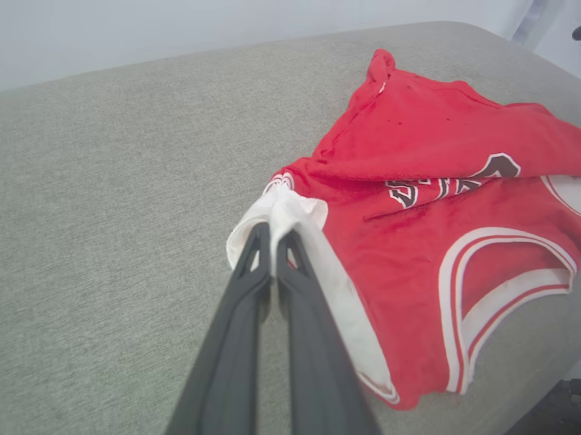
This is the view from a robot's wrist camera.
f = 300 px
the surface at (37,381) distance to camera = 6.3 inches.
distant one of the surface at (426,297), the surface at (575,42) = The surface at (575,42).
the surface at (478,175) → the surface at (426,297) length = 5.0 inches.
lens-to-surface at (238,173) distance = 10.0 inches.
